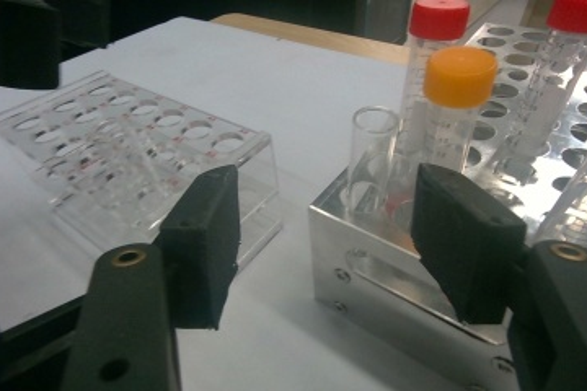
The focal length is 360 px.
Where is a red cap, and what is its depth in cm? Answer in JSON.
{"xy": [442, 17], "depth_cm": 12.7}
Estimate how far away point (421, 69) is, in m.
0.142
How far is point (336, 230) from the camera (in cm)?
14.3
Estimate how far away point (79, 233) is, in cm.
23.8
